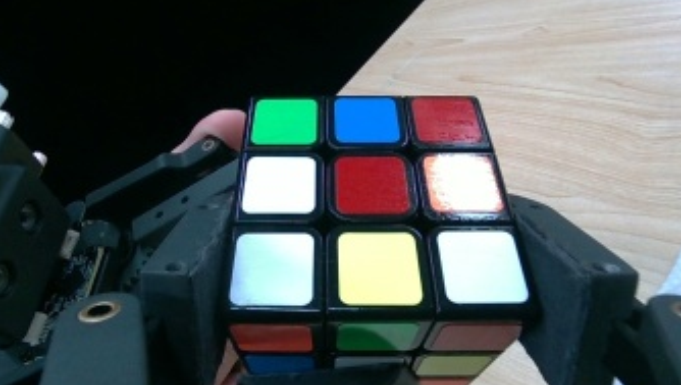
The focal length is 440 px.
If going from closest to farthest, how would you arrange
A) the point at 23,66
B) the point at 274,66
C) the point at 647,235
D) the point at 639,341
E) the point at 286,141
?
the point at 639,341
the point at 286,141
the point at 647,235
the point at 23,66
the point at 274,66

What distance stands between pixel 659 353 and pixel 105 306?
75 mm

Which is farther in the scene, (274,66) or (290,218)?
(274,66)

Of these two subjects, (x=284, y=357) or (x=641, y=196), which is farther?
(x=641, y=196)

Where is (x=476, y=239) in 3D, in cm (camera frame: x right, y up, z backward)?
(2.4, -0.8, -8.0)

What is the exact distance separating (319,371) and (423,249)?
0.041m

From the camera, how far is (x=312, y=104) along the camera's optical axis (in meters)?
0.095

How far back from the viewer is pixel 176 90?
0.963m

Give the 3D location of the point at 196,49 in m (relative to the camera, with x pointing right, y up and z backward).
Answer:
(-0.319, 0.316, -0.976)

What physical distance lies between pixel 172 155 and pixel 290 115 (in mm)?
79

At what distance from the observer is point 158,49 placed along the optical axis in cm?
93.1

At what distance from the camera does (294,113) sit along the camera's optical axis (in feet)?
0.308

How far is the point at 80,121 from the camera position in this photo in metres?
0.868

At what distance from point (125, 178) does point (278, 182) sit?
0.095 meters

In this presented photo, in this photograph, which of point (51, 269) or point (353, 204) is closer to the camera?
point (353, 204)

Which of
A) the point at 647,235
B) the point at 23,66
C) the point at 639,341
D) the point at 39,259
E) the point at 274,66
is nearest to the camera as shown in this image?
the point at 639,341

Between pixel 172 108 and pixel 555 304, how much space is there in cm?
99.8

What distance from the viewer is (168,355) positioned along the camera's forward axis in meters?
0.064

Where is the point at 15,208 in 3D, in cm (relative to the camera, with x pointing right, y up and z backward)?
(-8.2, -0.4, -10.9)

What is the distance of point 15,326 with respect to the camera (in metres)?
0.109

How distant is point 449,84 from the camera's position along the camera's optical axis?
0.389 m

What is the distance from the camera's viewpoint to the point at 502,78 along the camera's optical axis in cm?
35.2

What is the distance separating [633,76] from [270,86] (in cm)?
90.2
